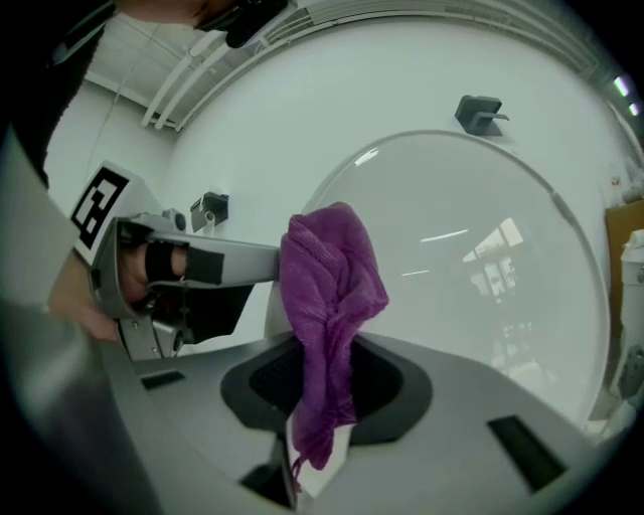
How far is pixel (243, 158) from where the picture was taken? Tell me briefly.

58.0 cm from the camera.

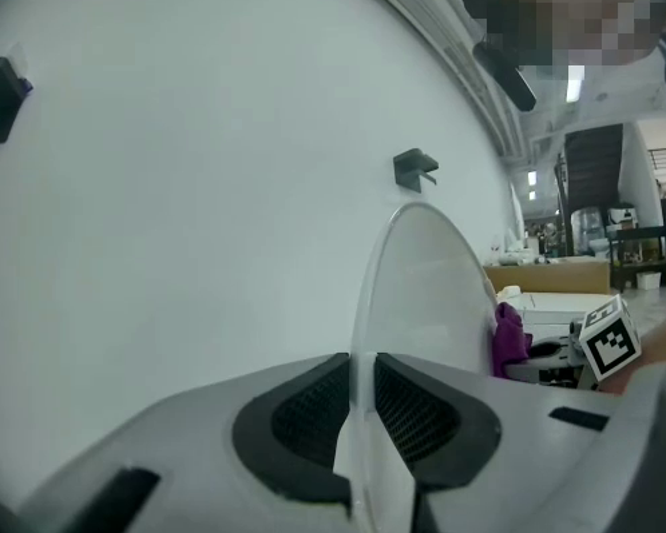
How far is pixel (237, 127) from where the picture was taken? Tell me briefly.

33.3 cm from the camera.

